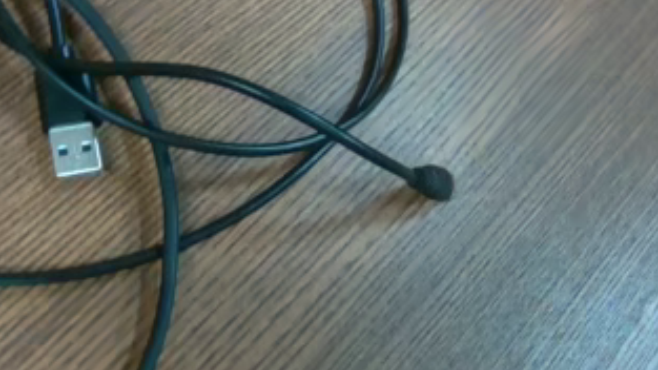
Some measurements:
Query: the table at (654, 190) vs the surface at (13, 341), which is further away
(A) the table at (654, 190)
(B) the surface at (13, 341)
Result: A
Query: I'd like the distance from the camera to the surface at (104, 312).
(A) 289 mm
(B) 174 mm
Result: B
Query: is the surface at (486, 228) nearer to camera compared to the surface at (135, 295)
(A) No
(B) Yes
Result: A
Query: Find the depth of the surface at (564, 158).
(A) 246 mm
(B) 143 mm
Result: A
Query: What's the depth to the surface at (101, 280)?
(A) 176 mm
(B) 271 mm
Result: A
Query: Work out how far the surface at (486, 228) is from the table at (654, 190).
(A) 121 mm
(B) 79 mm
Result: B
